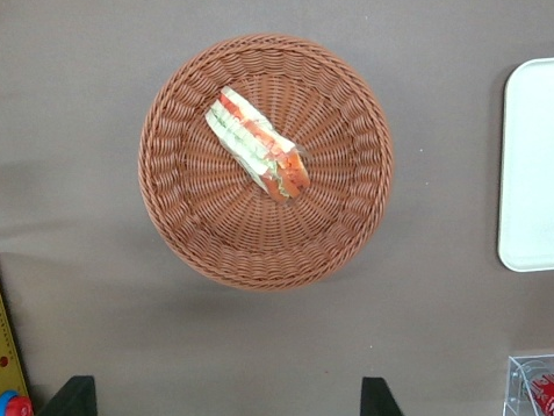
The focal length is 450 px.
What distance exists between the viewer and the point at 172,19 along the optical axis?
54.7cm

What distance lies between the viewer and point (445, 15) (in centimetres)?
55.2

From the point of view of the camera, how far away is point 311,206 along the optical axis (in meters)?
0.575

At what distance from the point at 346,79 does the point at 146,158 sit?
24.2 cm

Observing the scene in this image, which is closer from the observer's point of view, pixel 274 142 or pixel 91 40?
pixel 274 142

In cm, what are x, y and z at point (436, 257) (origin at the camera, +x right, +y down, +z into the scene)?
(21.2, 6.7, 60.3)

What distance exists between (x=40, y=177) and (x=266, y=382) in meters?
0.415

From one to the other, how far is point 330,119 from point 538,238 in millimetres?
319

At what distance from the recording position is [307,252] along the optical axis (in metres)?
0.570

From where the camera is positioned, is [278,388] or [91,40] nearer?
[91,40]

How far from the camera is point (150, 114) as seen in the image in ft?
1.681

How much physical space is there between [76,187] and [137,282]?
0.487 ft

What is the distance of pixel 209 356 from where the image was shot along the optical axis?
2.044 feet

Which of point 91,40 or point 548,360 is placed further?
point 548,360

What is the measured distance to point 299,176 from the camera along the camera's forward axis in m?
0.489

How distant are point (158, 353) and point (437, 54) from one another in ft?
1.757

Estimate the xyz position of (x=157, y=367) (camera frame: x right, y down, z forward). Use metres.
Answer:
(-0.171, 0.229, 0.625)

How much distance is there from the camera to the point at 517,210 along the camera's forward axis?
591 millimetres

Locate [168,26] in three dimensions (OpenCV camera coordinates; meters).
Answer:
(-0.129, -0.216, 0.548)

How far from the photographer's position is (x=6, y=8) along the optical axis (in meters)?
0.542

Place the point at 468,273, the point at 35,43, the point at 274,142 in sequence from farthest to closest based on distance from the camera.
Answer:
the point at 468,273 → the point at 35,43 → the point at 274,142

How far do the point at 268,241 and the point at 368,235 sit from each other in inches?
5.06

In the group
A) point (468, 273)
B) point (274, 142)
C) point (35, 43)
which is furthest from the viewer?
point (468, 273)
